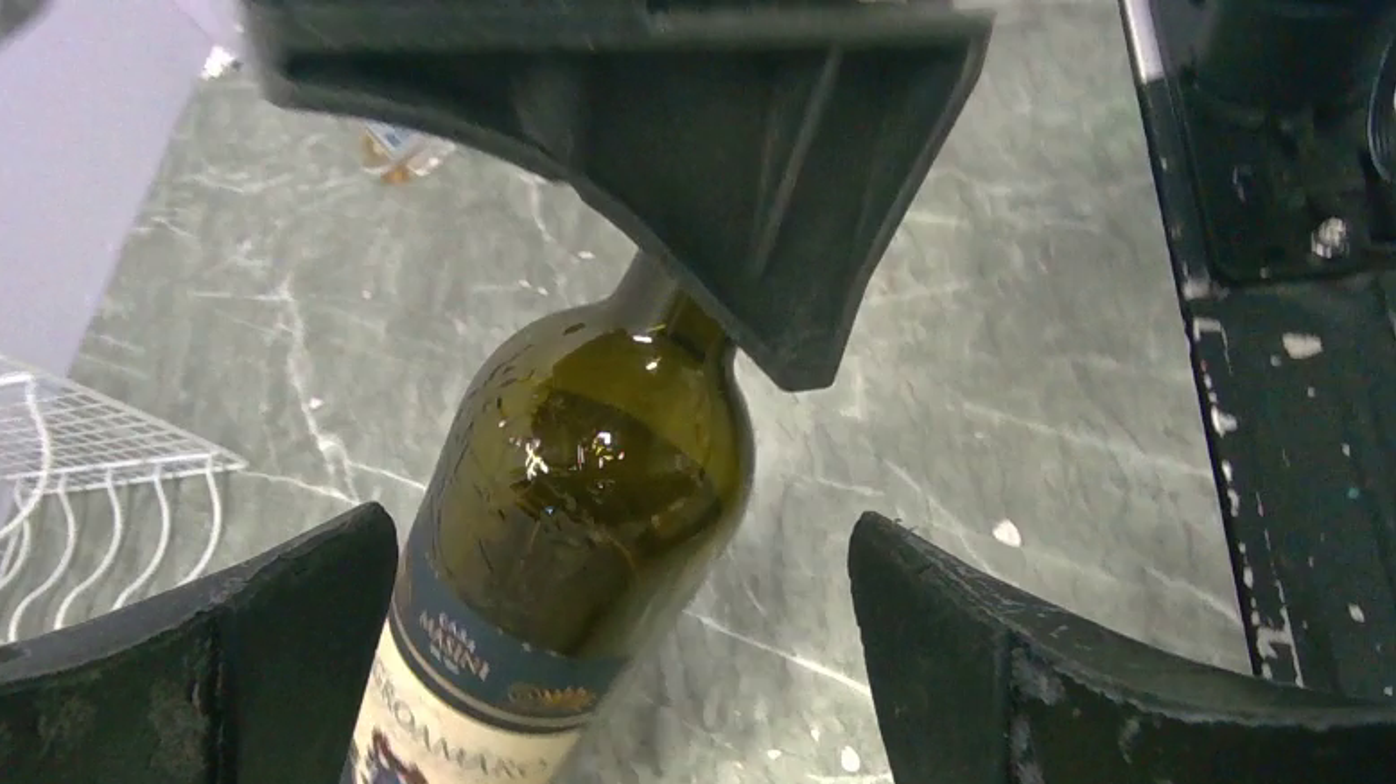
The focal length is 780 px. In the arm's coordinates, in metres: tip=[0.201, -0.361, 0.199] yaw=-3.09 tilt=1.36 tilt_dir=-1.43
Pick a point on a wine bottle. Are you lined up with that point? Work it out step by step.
Wine bottle: pixel (587, 492)
Where the gripper would land, going straight down: (652, 552)
Error right in the picture ≈ -0.009 m
Error up in the picture ≈ 0.011 m
Picture right, in the arm's axes = (cos(yaw), sin(yaw)) = (cos(-3.09), sin(-3.09)) = (-0.999, -0.052)
Picture up, in the arm's axes = (-sin(yaw), cos(yaw)) = (0.052, -0.999)
Move = error right × picture right + error up × picture up = -0.009 × (-0.999, -0.052) + 0.011 × (0.052, -0.999) = (0.010, -0.011) m
Goal = tip + move = (0.201, -0.361) + (0.010, -0.011) = (0.211, -0.372) m
Length of the move = √(0.010² + (-0.011)²) = 0.015 m
Lined up (within 0.02 m)? 0.015 < 0.02, so yes
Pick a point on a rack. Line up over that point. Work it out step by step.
Rack: pixel (6, 411)
Where the gripper would land, going straight down: (652, 552)
Error right in the picture ≈ -0.373 m
Error up in the picture ≈ 0.127 m
Picture right, in the arm's axes = (cos(yaw), sin(yaw)) = (cos(-3.09), sin(-3.09)) = (-0.999, -0.052)
Picture up, in the arm's axes = (-sin(yaw), cos(yaw)) = (0.052, -0.999)
Move = error right × picture right + error up × picture up = -0.373 × (-0.999, -0.052) + 0.127 × (0.052, -0.999) = (0.379, -0.107) m
Goal = tip + move = (0.201, -0.361) + (0.379, -0.107) = (0.580, -0.468) m
Length of the move = √(0.379² + (-0.107)²) = 0.394 m
Lined up already (within 0.02 m)? 0.394 ≥ 0.02, so no
